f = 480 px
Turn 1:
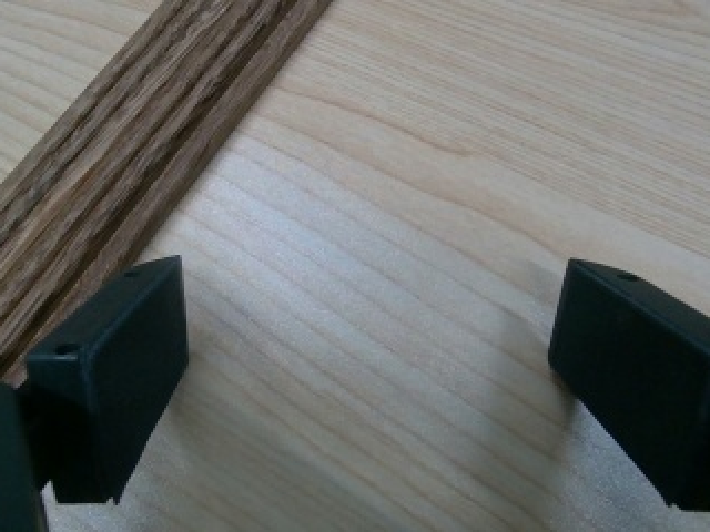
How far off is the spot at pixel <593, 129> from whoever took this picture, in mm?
136 mm from the camera.

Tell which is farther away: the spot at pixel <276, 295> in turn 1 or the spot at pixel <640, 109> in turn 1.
The spot at pixel <640, 109> in turn 1 is farther.

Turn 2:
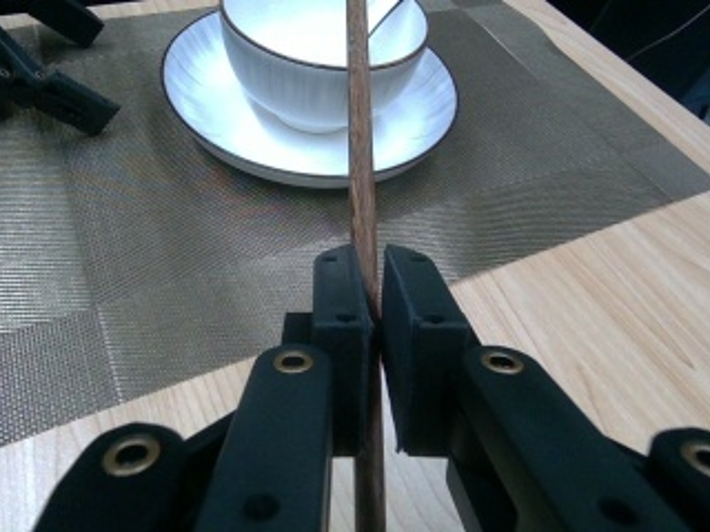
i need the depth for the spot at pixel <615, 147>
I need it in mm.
The spot at pixel <615, 147> sits about 356 mm away.

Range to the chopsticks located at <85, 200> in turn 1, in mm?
110 mm or so.

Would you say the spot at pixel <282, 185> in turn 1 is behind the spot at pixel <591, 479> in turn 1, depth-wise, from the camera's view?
Yes

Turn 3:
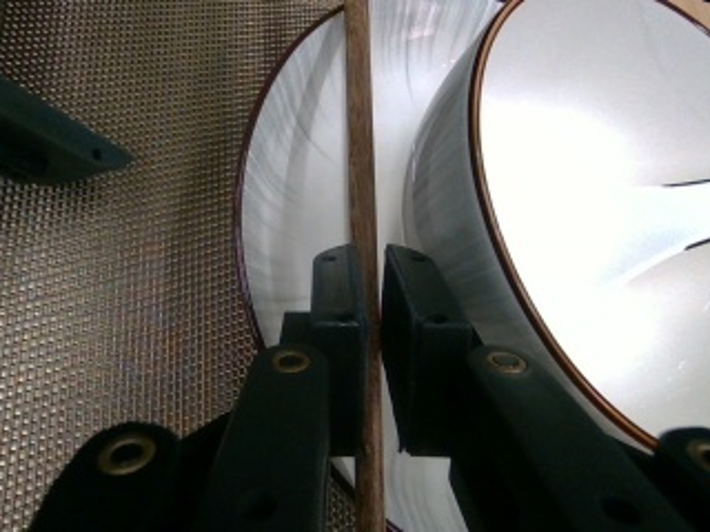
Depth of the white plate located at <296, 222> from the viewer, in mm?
135 mm, roughly.

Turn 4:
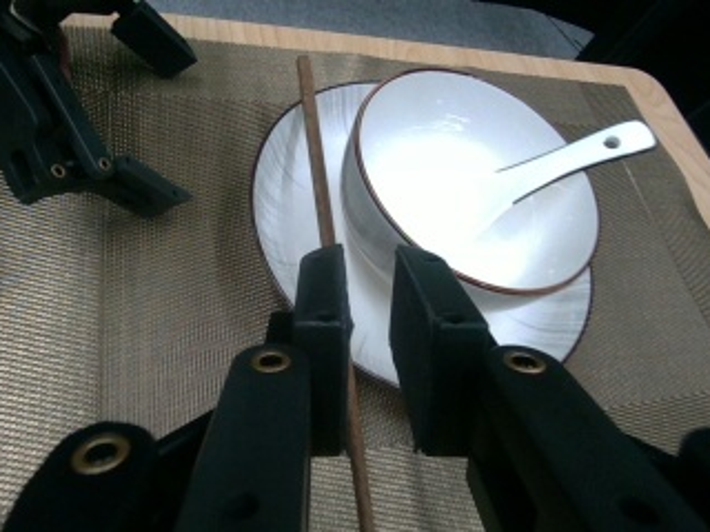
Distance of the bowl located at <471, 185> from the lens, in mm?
Around 232 mm.

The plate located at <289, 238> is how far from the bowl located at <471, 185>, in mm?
I get 90 mm.

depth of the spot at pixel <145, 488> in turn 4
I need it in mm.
Looks like 52 mm.

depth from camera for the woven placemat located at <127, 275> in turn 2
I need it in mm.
I'd say 228 mm.

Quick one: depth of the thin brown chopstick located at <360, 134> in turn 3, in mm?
134 mm or so.

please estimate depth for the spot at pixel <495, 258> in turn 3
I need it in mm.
87 mm from the camera.

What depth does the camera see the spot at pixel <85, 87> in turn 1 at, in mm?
135 mm.

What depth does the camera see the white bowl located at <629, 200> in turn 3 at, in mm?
Around 137 mm.

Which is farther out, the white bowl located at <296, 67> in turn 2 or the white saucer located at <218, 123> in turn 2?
The white saucer is the farther one.

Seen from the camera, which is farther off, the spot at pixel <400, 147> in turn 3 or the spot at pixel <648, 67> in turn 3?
It would be the spot at pixel <400, 147> in turn 3.

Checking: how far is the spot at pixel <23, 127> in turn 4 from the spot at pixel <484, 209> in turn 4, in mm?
The distance is about 189 mm.

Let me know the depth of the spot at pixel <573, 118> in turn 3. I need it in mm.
Around 130 mm.

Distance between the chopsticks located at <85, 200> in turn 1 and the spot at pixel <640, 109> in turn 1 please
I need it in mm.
My estimate is 150 mm.

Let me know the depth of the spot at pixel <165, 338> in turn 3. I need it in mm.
It's roughly 128 mm from the lens.

